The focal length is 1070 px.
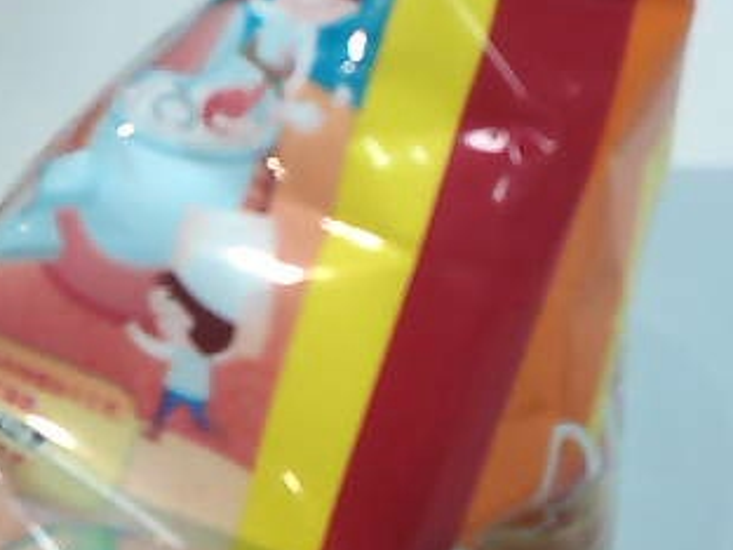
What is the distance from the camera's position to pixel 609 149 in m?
0.09

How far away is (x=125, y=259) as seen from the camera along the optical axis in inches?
3.11

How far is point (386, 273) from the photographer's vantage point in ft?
0.26

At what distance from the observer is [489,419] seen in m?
0.09

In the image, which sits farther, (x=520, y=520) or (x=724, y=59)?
(x=724, y=59)

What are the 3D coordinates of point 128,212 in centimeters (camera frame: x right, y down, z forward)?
(-1.8, -0.5, 7.9)

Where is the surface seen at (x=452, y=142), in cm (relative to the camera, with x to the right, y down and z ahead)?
(0.6, -1.0, 8.0)

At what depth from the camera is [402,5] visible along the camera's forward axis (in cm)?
8.0

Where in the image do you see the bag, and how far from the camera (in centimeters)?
(402,356), 8.1 centimeters

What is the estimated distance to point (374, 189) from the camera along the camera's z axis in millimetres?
80

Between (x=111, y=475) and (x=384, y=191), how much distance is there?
0.096 ft

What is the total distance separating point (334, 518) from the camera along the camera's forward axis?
8.0 cm

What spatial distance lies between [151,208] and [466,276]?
2.4 centimetres

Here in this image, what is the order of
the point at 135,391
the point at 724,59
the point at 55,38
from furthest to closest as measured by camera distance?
the point at 55,38, the point at 724,59, the point at 135,391

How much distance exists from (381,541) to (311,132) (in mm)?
31

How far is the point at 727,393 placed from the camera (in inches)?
10.29

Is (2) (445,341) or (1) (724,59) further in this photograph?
(1) (724,59)
